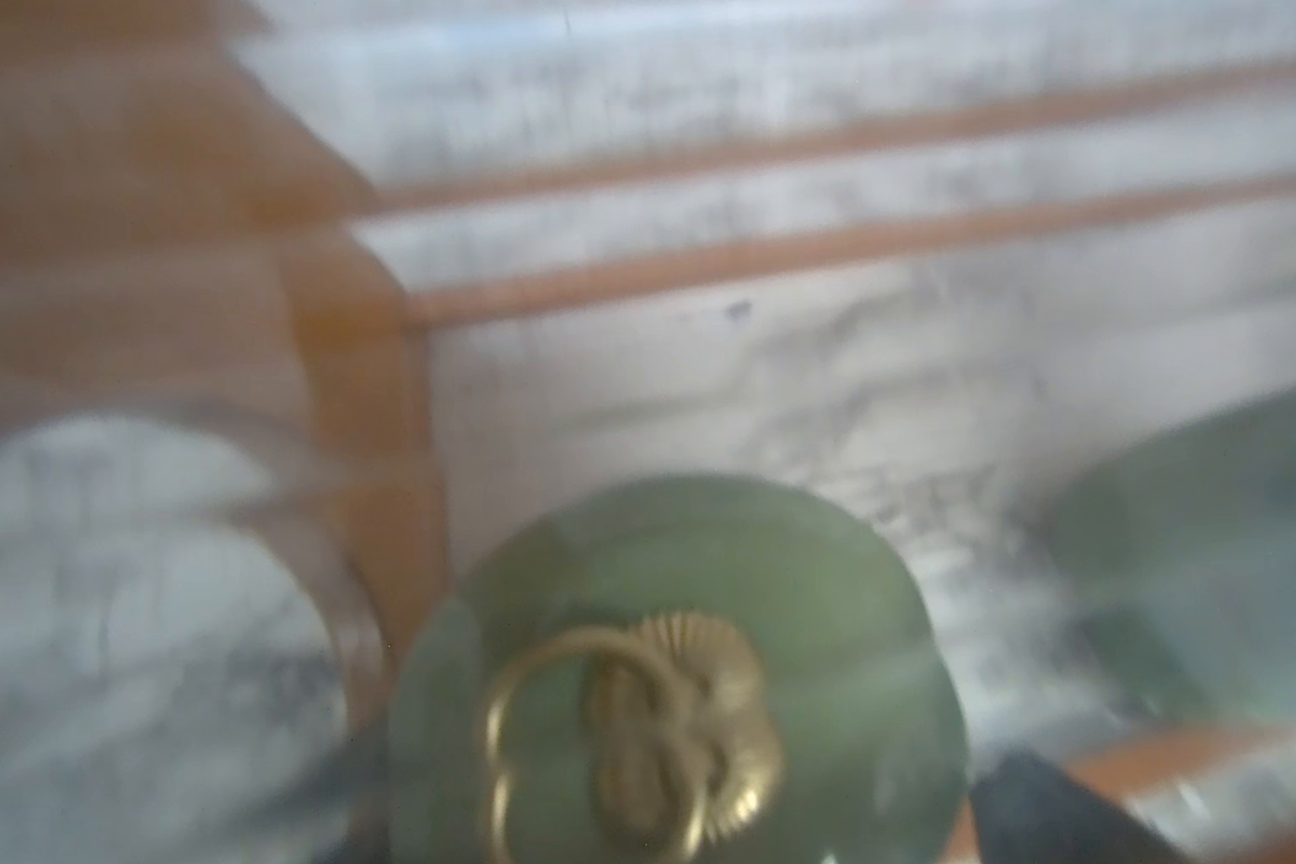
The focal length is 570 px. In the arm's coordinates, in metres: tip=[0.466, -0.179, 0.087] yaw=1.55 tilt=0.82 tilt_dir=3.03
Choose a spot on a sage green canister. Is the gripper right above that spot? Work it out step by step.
Sage green canister: pixel (677, 678)
Where the gripper would land: (706, 753)
Gap right in the image ≈ -0.006 m
Gap up in the image ≈ 0.012 m
Image right, in the arm's axes = (cos(yaw), sin(yaw)) = (cos(1.55), sin(1.55)) = (0.021, 1.000)
Image up, in the arm's axes = (-sin(yaw), cos(yaw)) = (-1.000, 0.021)
Move = gap right × image right + gap up × image up = -0.006 × (0.021, 1.000) + 0.012 × (-1.000, 0.021) = (-0.012, -0.006) m
Target = tip + move = (0.466, -0.179) + (-0.012, -0.006) = (0.454, -0.185) m
Distance to move = √((-0.012)² + (-0.006)²) = 0.013 m
Lined up (within 0.02 m)? 0.013 < 0.02, so yes
